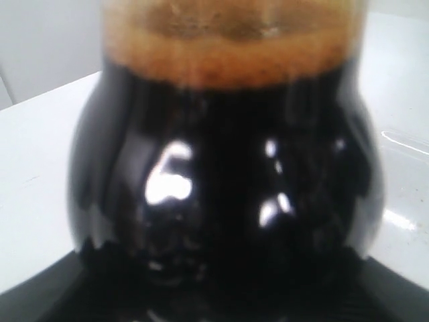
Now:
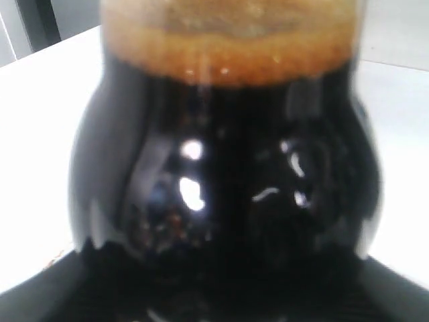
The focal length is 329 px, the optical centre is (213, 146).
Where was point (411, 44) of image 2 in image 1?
out of view
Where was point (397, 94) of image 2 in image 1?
out of view
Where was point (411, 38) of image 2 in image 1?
out of view
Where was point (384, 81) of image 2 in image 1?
out of view
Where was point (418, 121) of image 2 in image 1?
out of view
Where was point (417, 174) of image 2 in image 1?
out of view
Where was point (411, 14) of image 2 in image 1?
out of view
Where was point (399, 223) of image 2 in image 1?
out of view
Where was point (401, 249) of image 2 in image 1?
out of view
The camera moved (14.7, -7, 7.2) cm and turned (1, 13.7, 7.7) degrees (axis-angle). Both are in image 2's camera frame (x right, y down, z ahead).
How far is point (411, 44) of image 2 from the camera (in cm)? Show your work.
In image 1: out of view, so can't triangulate
Depth by eye ≈ 57.3 cm
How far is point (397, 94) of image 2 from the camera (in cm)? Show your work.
In image 1: out of view, so can't triangulate
Depth by eye ≈ 46.1 cm
